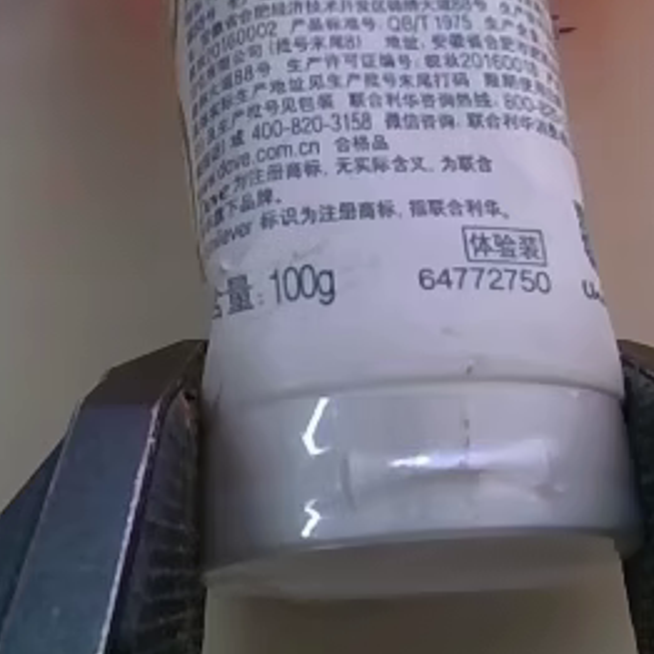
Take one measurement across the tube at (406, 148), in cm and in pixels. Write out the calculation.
True size ≈ 3.6 cm
Edge pixels: (187, 164), (568, 137)
Size in pixels = √((568 - 187)² + (164 - 137)²) = 382 px
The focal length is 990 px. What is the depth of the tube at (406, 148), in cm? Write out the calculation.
Distance from the camera = focal length · true size / size in pixels = 990 · 3.6 / 382 = 9.3 cm
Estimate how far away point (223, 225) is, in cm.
8.8
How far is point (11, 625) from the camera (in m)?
0.059
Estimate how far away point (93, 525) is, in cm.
6.4
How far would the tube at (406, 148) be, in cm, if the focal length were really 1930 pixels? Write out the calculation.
Distance from the camera = focal length · true size / size in pixels = 1930 · 3.6 / 382 = 18.2 cm
